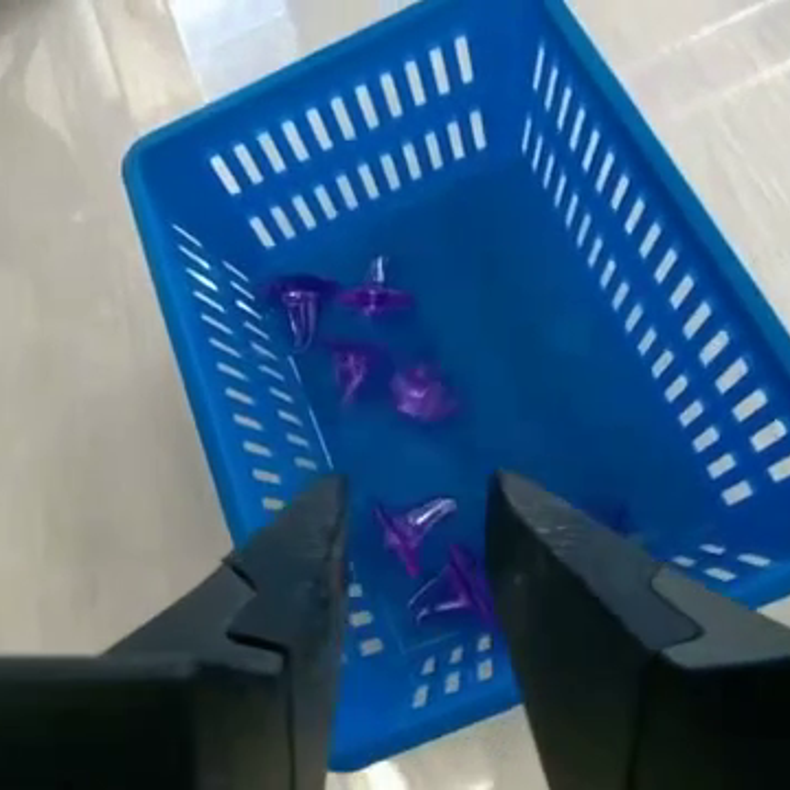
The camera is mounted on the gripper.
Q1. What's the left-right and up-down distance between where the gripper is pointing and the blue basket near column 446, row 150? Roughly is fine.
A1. 1 inch right and 2 inches up, roughly.

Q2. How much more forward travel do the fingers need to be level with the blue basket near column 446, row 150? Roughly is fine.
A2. It's 5 inches.

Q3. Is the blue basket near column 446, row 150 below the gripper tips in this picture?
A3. No.

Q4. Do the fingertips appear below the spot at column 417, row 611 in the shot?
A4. No.

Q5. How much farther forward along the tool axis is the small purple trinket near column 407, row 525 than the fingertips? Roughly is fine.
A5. 3 inches from the fingertips.

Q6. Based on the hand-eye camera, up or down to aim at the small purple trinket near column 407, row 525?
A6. Needs to go down.

